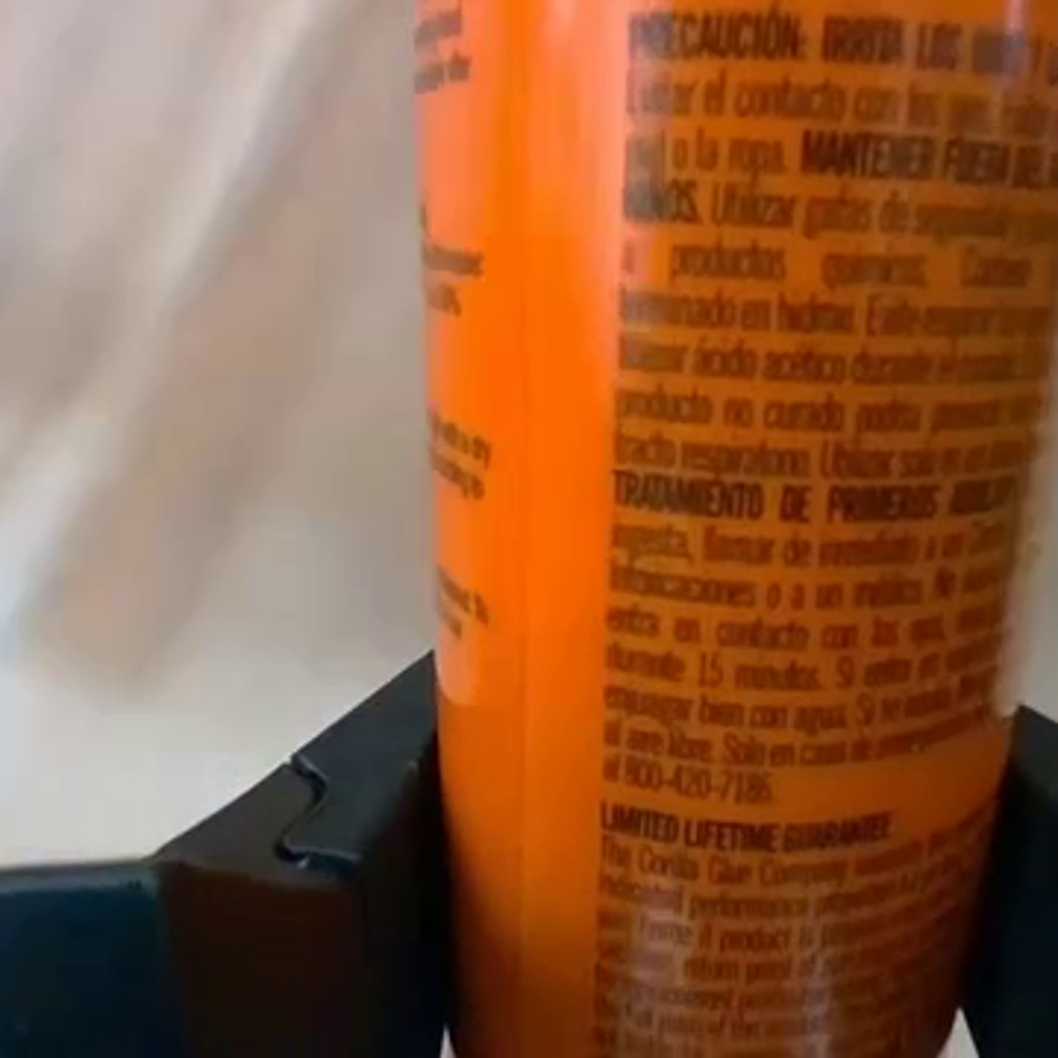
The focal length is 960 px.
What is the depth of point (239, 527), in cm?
11.2
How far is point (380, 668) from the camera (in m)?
0.119
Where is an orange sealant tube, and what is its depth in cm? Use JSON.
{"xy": [765, 192], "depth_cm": 5.2}
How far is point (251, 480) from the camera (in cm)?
11.0
